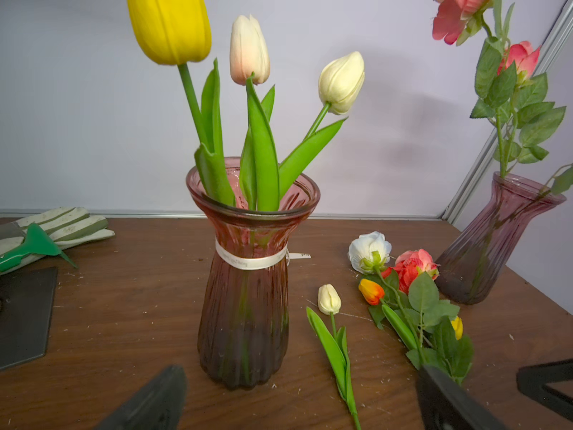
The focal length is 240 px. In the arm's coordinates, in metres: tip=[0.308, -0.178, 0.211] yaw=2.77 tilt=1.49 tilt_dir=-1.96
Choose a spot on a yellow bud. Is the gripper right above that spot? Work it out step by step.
Yellow bud: pixel (172, 30)
Where the gripper would land: below the image
Offset right in the image ≈ -0.075 m
Offset up in the image ≈ 0.076 m
Image right, in the arm's axes = (cos(yaw), sin(yaw)) = (cos(2.77), sin(2.77)) = (-0.932, 0.363)
Image up, in the arm's axes = (-sin(yaw), cos(yaw)) = (-0.363, -0.932)
Move = offset right * image right + offset up * image up = -0.075 * (-0.932, 0.363) + 0.076 * (-0.363, -0.932) = (0.042, -0.098) m
Target = tip + move = (0.308, -0.178) + (0.042, -0.098) = (0.350, -0.276) m
Distance to move = sqrt(0.042^2 + (-0.098)^2) = 0.107 m
Lined up (within 0.02 m)? 0.107 >= 0.02, so no
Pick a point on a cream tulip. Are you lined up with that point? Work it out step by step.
Cream tulip: pixel (248, 45)
Where the gripper would land: below the image
Offset right in the image ≈ -0.061 m
Offset up in the image ≈ 0.179 m
Image right, in the arm's axes = (cos(yaw), sin(yaw)) = (cos(2.77), sin(2.77)) = (-0.932, 0.363)
Image up, in the arm's axes = (-sin(yaw), cos(yaw)) = (-0.363, -0.932)
Move = offset right * image right + offset up * image up = -0.061 * (-0.932, 0.363) + 0.179 * (-0.363, -0.932) = (-0.008, -0.189) m
Target = tip + move = (0.308, -0.178) + (-0.008, -0.189) = (0.300, -0.367) m
Distance to move = sqrt((-0.008)^2 + (-0.189)^2) = 0.189 m
Lined up (within 0.02 m)? 0.189 >= 0.02, so no
